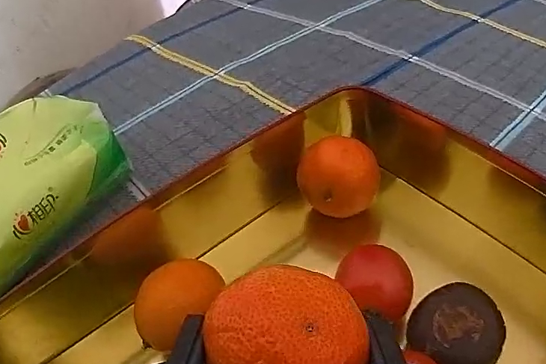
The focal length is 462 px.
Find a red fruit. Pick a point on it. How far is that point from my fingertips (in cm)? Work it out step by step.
Where the fingertips would meet: at (287, 333), depth ≈ 12.9 cm
Red fruit: at (374, 281), depth ≈ 16.9 cm
Ahead = object depth - fingertip depth = 16.9 - 12.9 = 4.0 cm
Right of the fingertips ≈ 3.3 cm
Down from the fingertips ≈ -0.9 cm
Straight-line distance = √(ahead² + right² + down²) = √(4.0² + 3.3² + (-0.9)²) = 5.3 cm
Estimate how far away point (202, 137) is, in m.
0.294
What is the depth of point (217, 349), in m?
0.101
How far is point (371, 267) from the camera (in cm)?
17.1
